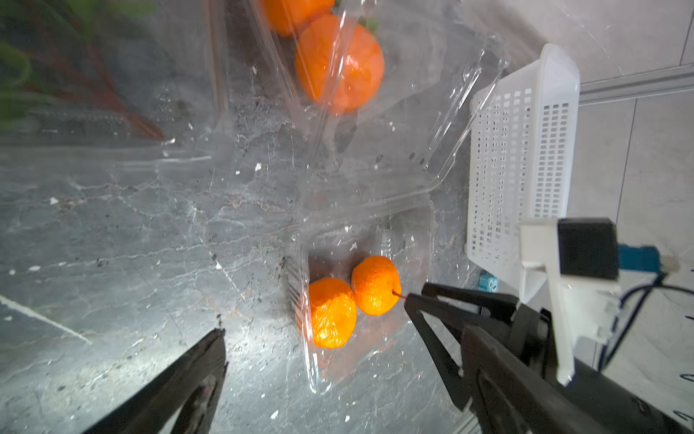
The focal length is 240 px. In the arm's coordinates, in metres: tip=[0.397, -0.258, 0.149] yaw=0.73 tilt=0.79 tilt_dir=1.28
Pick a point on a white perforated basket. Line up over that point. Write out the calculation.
White perforated basket: at (524, 128)
Going straight down, the gripper lands at: (238, 262)
Error right in the picture ≈ 0.347 m
Error up in the picture ≈ 0.128 m
Picture right, in the arm's axes = (cos(yaw), sin(yaw)) = (cos(0.73), sin(0.73)) = (0.745, 0.667)
Picture up, in the arm's axes = (-sin(yaw), cos(yaw)) = (-0.667, 0.745)
Move = error right * picture right + error up * picture up = 0.347 * (0.745, 0.667) + 0.128 * (-0.667, 0.745) = (0.173, 0.327) m
Goal = tip + move = (0.397, -0.258) + (0.173, 0.327) = (0.570, 0.069) m
Distance to move = sqrt(0.173^2 + 0.327^2) = 0.370 m
Already lined up (within 0.02 m)? 0.370 >= 0.02, so no
